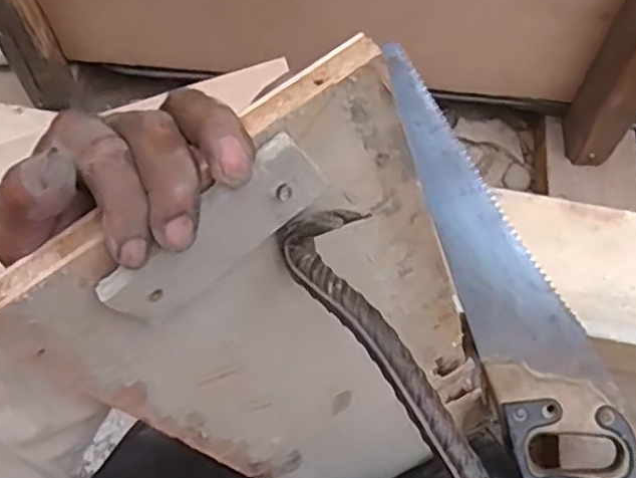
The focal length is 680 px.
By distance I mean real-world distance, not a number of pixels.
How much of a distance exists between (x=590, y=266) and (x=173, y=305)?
2.039 feet

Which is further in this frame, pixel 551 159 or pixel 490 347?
pixel 551 159

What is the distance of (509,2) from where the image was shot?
0.734 metres

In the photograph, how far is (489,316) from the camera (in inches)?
25.86

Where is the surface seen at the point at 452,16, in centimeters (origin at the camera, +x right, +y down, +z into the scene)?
(15.2, -25.0, 76.9)

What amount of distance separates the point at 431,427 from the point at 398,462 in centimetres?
42.1

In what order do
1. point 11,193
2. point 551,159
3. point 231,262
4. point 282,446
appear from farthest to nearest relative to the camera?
point 551,159 > point 282,446 > point 231,262 > point 11,193

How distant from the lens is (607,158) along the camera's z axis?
850 mm

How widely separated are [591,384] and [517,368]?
0.071 m

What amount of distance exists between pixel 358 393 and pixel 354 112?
27.7cm

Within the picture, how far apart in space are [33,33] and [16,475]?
58.2 centimetres

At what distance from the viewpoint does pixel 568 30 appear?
0.759 m

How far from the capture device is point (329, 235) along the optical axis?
1.197 ft

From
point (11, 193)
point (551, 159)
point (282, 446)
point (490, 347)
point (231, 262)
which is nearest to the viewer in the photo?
point (11, 193)

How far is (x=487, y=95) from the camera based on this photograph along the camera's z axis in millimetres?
881

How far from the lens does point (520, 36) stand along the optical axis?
2.554 ft

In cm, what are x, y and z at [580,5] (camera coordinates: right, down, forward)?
(27.8, -24.7, 72.6)

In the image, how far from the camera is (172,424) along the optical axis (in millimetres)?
409

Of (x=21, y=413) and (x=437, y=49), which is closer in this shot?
(x=21, y=413)

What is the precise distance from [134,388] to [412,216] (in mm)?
177

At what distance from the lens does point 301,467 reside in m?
0.566

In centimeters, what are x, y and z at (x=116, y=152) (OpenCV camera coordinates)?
(-7.9, -3.4, 26.8)

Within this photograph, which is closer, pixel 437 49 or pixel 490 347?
pixel 490 347
